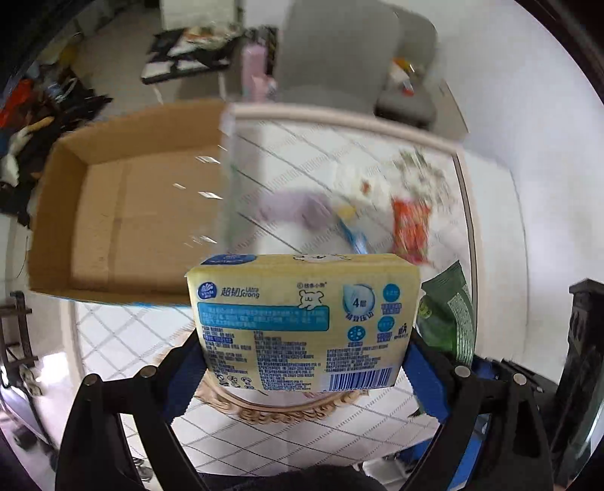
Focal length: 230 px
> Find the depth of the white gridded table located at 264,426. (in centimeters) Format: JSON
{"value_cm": 32.8}
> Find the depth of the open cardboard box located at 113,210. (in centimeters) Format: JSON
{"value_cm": 31.0}
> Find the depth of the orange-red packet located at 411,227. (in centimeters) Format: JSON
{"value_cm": 41.3}
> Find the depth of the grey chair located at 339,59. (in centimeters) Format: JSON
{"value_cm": 58.8}
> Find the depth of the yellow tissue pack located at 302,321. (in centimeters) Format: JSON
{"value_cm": 8.7}
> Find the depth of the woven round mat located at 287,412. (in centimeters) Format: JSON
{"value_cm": 33.9}
